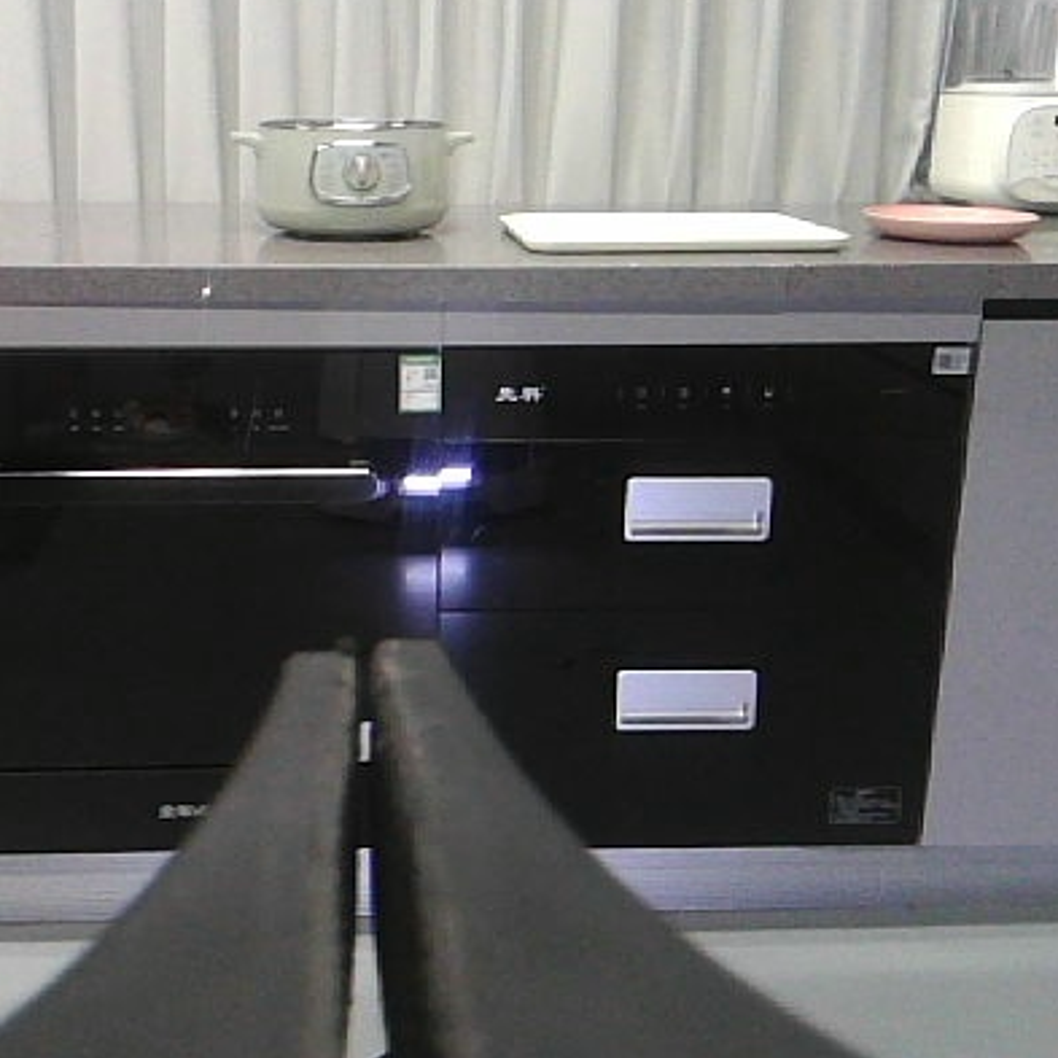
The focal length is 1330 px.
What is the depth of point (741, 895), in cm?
162.8
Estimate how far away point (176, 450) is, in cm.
145.9
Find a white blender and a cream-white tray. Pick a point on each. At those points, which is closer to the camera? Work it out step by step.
White blender: pixel (1024, 82), depth ≈ 186.3 cm
Cream-white tray: pixel (671, 235), depth ≈ 160.8 cm
Compare the depths: 160.8 < 186.3
Closer: cream-white tray
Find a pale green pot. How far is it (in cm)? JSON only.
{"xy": [351, 176], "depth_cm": 153.7}
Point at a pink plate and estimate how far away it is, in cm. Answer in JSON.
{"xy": [954, 222], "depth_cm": 156.3}
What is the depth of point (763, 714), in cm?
156.4
